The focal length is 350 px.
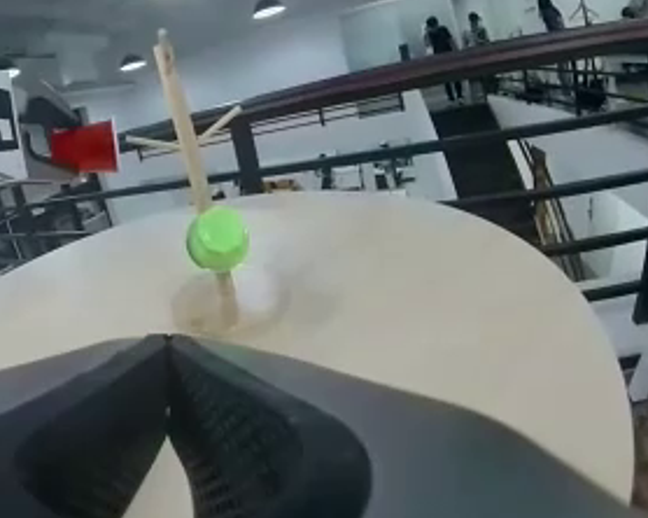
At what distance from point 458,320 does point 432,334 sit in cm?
3.4

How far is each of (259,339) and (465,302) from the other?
0.225 metres

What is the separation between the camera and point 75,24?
355.0 cm

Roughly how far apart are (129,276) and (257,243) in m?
0.233

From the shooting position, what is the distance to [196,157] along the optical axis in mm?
375

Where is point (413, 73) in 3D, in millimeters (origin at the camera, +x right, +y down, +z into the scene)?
(257, -451, 869)

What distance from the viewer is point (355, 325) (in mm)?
408

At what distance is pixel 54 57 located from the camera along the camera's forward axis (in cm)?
317.5

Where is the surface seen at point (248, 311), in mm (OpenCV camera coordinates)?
(-89, 66, 437)

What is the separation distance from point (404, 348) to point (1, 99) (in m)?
0.419

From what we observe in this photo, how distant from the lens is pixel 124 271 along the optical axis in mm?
569

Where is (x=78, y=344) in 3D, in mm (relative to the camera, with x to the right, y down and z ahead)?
(-304, 131, 394)

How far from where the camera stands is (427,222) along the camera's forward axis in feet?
1.961

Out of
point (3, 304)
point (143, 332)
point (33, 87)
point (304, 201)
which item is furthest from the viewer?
point (304, 201)

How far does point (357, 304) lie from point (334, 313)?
1.20 inches

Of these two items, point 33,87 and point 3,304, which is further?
point 3,304

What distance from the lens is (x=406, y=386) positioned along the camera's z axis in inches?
12.89

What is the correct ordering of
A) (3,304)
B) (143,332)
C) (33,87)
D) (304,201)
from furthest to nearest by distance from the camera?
(304,201) → (3,304) → (143,332) → (33,87)

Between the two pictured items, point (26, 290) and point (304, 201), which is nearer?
point (26, 290)

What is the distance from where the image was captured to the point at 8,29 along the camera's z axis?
269.7cm

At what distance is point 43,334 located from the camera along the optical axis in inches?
15.98

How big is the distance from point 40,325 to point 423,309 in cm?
52.0
